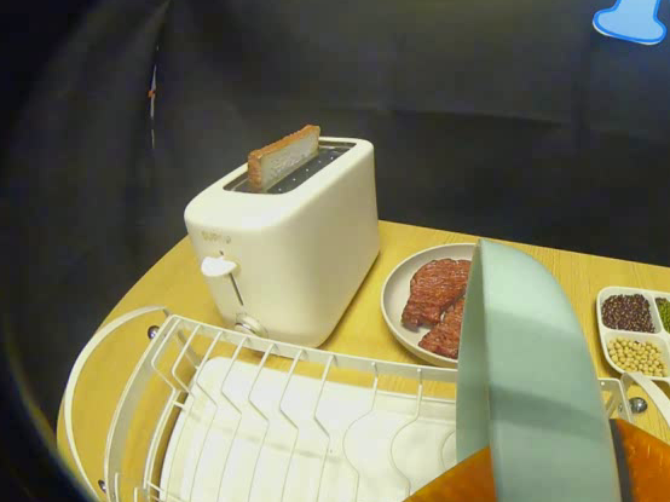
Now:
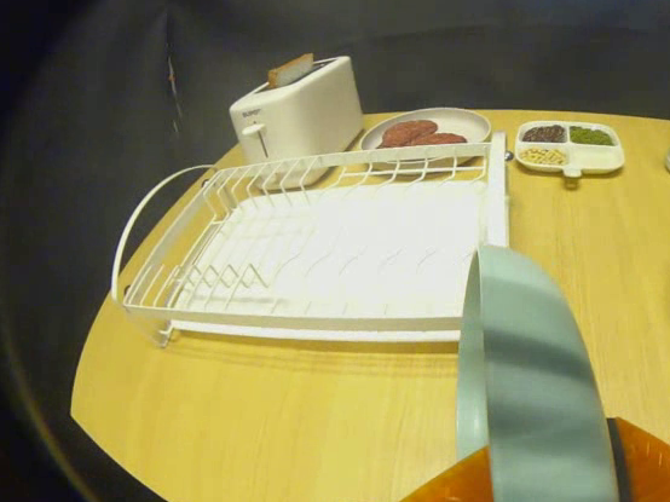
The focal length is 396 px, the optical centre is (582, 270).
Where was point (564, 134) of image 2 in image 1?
[651, 313]
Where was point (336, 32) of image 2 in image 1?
[358, 89]
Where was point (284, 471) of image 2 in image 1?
out of view
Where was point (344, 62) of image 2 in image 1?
[362, 154]
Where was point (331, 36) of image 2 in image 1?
[350, 95]
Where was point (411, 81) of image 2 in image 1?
[441, 177]
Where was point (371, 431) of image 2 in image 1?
out of view
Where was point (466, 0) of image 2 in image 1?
[532, 81]
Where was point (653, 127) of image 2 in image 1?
out of view
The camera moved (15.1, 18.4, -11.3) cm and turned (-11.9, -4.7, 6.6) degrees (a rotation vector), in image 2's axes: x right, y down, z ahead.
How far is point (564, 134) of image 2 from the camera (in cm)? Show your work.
In image 1: (651, 313)
Lens distortion: too large to triangulate
Estimated depth ≈ 59.1 cm
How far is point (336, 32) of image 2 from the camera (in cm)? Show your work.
In image 1: (358, 89)
Lens distortion: too large to triangulate
Estimated depth ≈ 55.7 cm
